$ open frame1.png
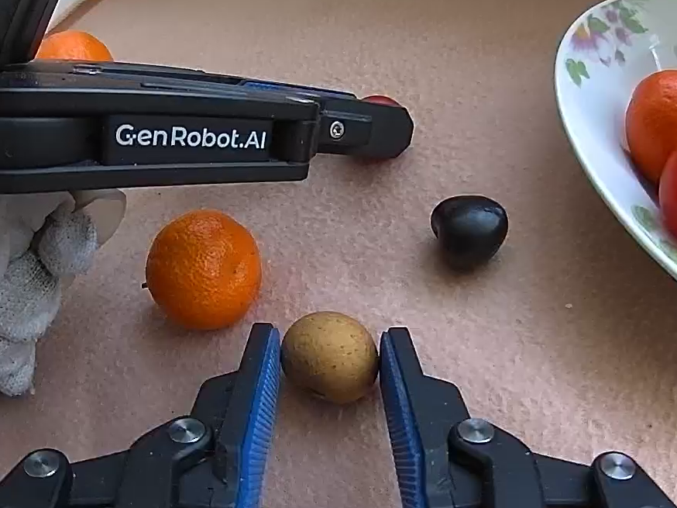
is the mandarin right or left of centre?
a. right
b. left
b. left
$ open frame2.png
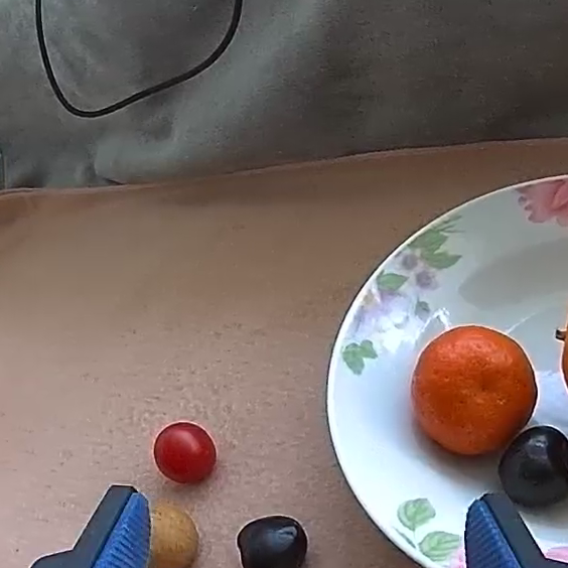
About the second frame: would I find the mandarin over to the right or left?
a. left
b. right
b. right
